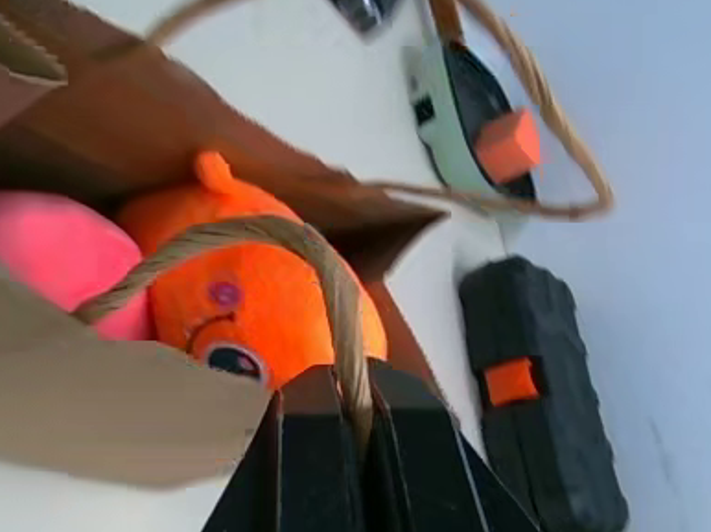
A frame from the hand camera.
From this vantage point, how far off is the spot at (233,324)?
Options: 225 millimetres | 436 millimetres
225 millimetres
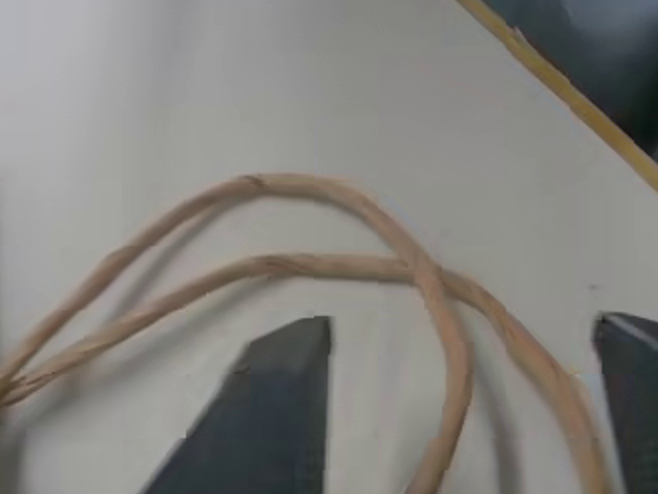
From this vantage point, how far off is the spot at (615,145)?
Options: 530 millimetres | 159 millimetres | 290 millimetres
159 millimetres
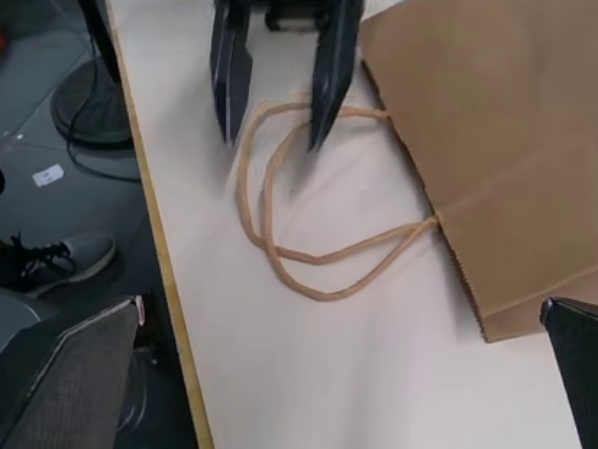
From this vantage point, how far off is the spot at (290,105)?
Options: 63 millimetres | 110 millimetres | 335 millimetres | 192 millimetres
335 millimetres
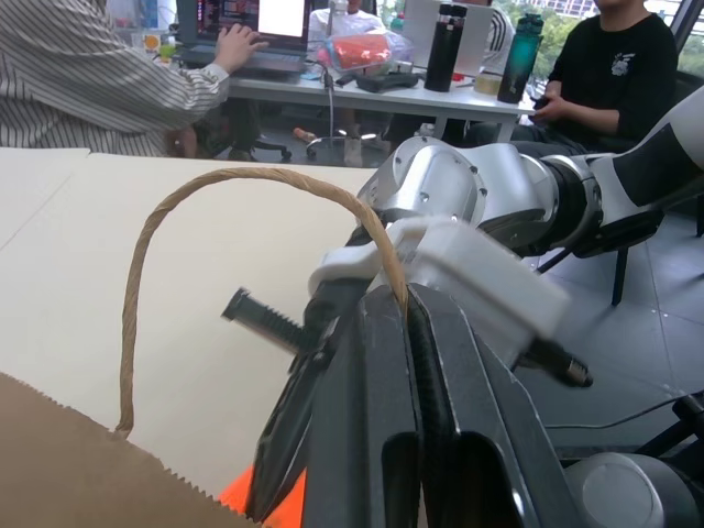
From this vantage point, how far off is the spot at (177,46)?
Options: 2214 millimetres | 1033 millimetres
1033 millimetres
